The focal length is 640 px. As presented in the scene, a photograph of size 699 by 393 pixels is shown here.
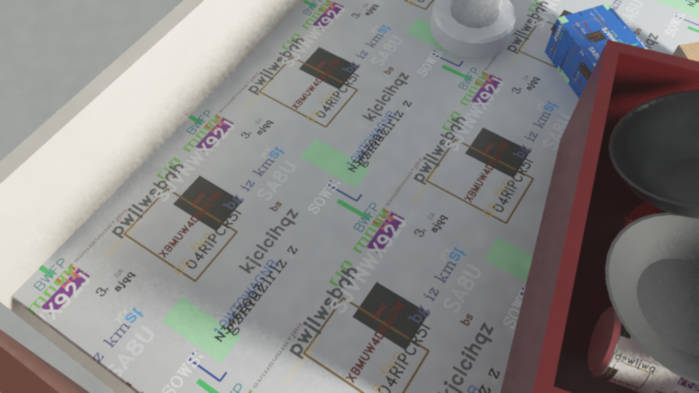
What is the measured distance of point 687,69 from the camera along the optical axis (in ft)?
2.06

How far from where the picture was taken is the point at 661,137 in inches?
25.32

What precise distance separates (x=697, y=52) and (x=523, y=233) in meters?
0.34

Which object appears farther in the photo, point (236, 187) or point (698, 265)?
point (236, 187)

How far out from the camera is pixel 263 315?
2.212 feet

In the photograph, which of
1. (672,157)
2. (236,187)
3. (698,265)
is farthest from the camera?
(236,187)

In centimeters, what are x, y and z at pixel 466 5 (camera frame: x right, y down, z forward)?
(15.1, -24.6, 81.6)

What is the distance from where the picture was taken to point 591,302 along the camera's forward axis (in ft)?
2.22

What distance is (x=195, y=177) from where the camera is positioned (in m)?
0.76

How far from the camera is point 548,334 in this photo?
0.49 metres

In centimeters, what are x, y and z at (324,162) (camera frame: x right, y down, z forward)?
(-3.1, -4.1, 77.5)

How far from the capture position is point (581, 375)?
0.64m

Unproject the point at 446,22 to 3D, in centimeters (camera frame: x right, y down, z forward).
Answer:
(13.0, -23.3, 84.8)

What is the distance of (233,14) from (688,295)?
587 mm

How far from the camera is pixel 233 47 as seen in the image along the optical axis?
2.695ft

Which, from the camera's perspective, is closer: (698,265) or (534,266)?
(698,265)

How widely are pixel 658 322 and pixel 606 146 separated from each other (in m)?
0.27

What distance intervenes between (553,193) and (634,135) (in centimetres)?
10.3

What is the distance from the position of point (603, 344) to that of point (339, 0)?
0.60m

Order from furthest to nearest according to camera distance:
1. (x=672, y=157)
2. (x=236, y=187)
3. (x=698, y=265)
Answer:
(x=236, y=187) → (x=672, y=157) → (x=698, y=265)

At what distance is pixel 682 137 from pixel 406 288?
32.1cm

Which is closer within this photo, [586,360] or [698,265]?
[698,265]

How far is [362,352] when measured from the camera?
0.65 metres
